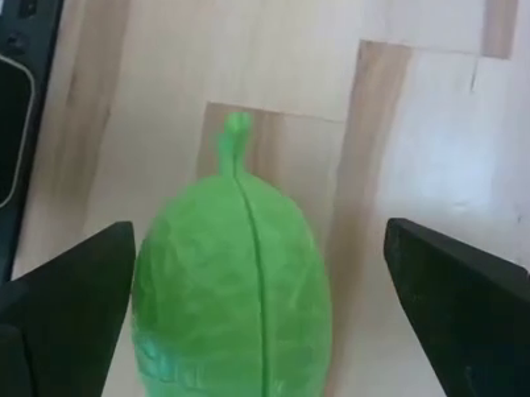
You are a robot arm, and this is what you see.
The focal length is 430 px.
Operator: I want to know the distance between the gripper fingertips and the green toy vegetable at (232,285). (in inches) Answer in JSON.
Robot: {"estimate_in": 0.8}
